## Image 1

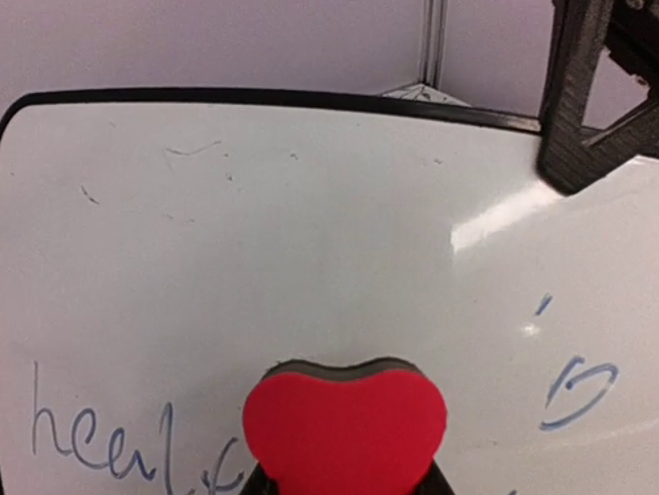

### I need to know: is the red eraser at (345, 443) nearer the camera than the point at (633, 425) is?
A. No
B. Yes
B

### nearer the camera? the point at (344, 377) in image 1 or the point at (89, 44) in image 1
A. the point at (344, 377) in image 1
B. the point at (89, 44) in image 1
A

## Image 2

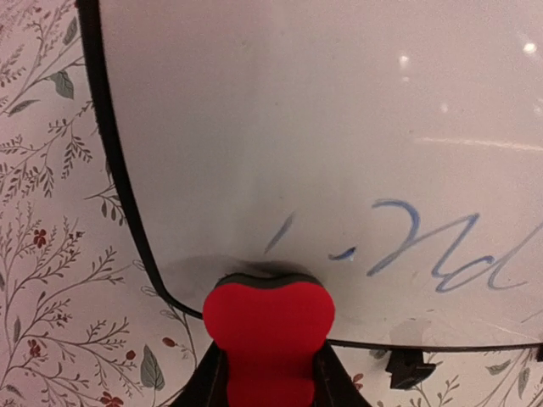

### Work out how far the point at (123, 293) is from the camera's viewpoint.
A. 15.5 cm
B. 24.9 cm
A

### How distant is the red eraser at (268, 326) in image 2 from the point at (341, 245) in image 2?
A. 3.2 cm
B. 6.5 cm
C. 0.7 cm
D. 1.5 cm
A

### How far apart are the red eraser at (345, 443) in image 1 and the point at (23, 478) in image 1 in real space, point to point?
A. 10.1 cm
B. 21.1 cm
B

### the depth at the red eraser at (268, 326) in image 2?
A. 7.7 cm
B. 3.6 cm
A

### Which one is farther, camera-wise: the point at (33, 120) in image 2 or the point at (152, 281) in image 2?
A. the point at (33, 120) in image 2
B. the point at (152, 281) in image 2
A

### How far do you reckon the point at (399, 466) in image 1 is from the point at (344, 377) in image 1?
2.0 cm

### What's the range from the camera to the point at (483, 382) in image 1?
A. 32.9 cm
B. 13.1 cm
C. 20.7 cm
B

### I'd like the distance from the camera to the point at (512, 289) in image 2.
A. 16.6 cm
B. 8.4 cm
B

